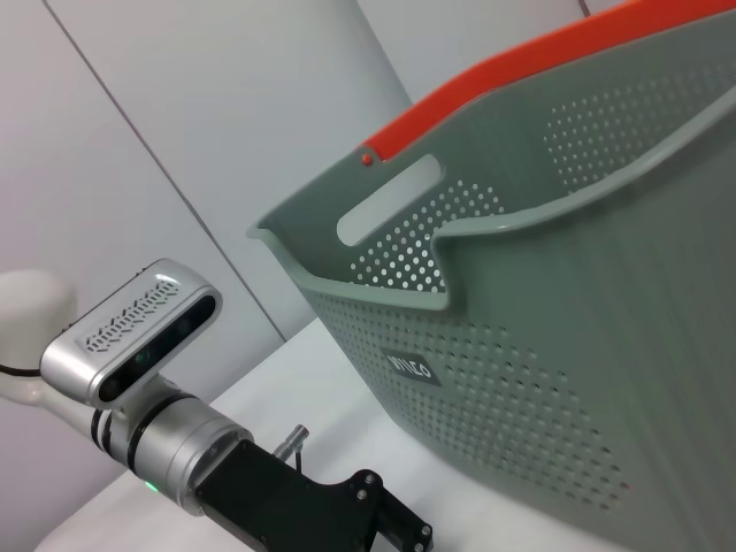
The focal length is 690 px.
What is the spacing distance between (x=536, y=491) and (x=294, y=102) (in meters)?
0.657

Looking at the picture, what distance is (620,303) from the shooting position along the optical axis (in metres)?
0.236

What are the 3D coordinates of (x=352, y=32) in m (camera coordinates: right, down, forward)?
(-0.030, -0.325, 0.923)

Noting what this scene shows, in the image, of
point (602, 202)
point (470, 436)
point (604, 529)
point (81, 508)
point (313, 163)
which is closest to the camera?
point (602, 202)

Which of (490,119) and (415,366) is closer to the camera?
(415,366)

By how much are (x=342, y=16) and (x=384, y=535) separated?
0.709 meters

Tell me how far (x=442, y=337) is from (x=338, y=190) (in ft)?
0.816

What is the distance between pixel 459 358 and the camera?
33.2cm

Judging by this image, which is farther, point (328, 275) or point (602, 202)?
point (328, 275)

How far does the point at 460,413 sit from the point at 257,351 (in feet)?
1.849

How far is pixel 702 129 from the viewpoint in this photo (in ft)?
0.699

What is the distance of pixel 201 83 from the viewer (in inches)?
33.23

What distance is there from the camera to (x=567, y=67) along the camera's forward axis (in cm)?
50.8

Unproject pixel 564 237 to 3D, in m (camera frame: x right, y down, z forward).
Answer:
(0.061, -0.013, 0.225)

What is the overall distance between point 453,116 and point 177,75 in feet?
1.346

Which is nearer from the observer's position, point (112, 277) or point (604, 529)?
point (604, 529)

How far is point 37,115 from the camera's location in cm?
76.6

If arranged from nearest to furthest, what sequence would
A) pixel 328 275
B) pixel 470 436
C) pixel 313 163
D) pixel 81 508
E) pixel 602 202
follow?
1. pixel 602 202
2. pixel 470 436
3. pixel 328 275
4. pixel 81 508
5. pixel 313 163

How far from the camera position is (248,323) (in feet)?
2.943

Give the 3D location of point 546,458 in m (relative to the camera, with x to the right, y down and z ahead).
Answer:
(0.081, 0.085, 0.332)

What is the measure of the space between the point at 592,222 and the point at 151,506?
0.599 m

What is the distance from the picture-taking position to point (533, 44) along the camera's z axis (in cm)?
52.1

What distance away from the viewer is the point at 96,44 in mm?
787
